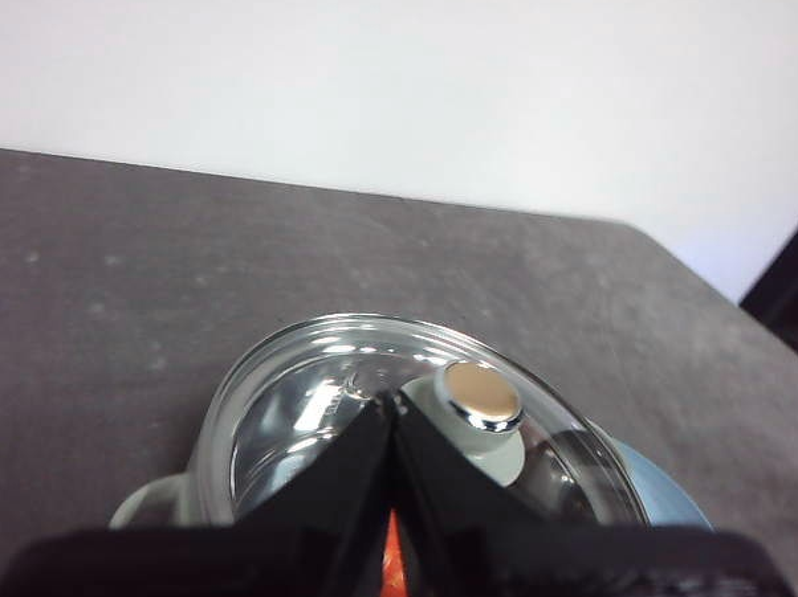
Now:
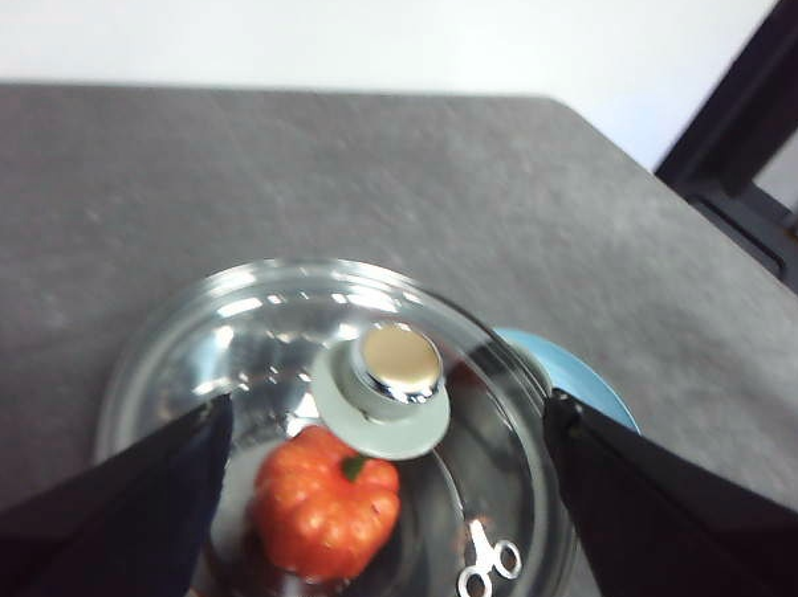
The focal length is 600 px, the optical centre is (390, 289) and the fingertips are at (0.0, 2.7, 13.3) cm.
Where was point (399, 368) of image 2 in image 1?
[478, 399]
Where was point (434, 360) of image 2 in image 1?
[513, 399]
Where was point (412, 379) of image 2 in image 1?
[490, 411]
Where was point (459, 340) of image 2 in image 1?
[539, 416]
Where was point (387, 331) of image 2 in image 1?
[470, 365]
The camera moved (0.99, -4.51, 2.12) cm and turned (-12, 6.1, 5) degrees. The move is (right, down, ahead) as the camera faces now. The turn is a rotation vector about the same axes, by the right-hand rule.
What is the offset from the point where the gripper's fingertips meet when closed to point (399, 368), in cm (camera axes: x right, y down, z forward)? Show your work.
Same point in image 1: (478, 399)
Lens distortion: small
Corrected for the turn = (478, 399) rotated by (12, -6.1, -5) degrees = (416, 267)
Parallax in y = 267 - 368 = -101 px
Pixels from centre = 267 - 289 = -22 px
Depth = (focal length × move down - pixels from centre × move ahead) / parallax = (600 × (-4.51) - (-22) × 2.12) / (-101) = (-2706 - (-46.64)) / (-101) = -2659.36 / (-101) = 26.3 cm
Right of the camera = (x - centre x) × depth / focal length = (399 - 390) × 26.3 / 600 = 0.4 cm
Down from the camera = (y - centre y) × depth / focal length = (368 - 289) × 26.3 / 600 = 3.5 cm
From the fingertips = (right, down, depth) - fingertips = (0.4, 3.5, 26.3) - (0.0, 2.7, 13.3) = (0.4, 0.8, 13.0) cm
Would the fingertips close on that exact spot? no
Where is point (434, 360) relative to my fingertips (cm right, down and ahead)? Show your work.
Same point in image 1: (513, 399)
Lens distortion: small
Corrected for the turn = (513, 399) rotated by (12, -6.1, -5) degrees = (450, 263)
Parallax in y = 263 - 360 = -97 px
Pixels from centre = 263 - 289 = -26 px
Depth = (focal length × move down - pixels from centre × move ahead) / parallax = (600 × (-4.51) - (-26) × 2.12) / (-97) = (-2706 - (-55.12)) / (-97) = -2650.88 / (-97) = 27.3 cm
Right of the camera = (x - centre x) × depth / focal length = (434 - 390) × 27.3 / 600 = 2.0 cm
Down from the camera = (y - centre y) × depth / focal length = (360 - 289) × 27.3 / 600 = 3.2 cm
From the fingertips = (right, down, depth) - fingertips = (2.0, 3.2, 27.3) - (0.0, 2.7, 13.3) = (2.0, 0.5, 14.0) cm
Would the fingertips close on that exact spot? no
